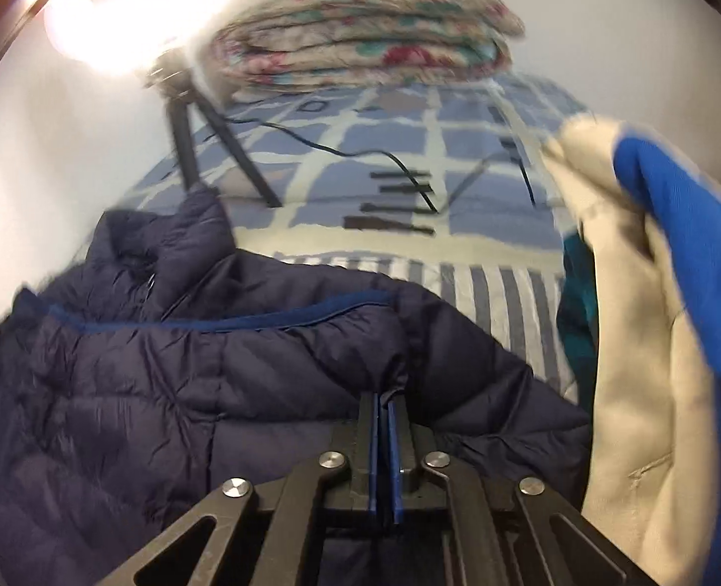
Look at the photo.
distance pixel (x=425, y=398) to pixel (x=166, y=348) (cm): 16.0
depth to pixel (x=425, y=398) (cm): 12.8
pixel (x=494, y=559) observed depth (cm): 3.6
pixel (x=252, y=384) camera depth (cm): 14.5
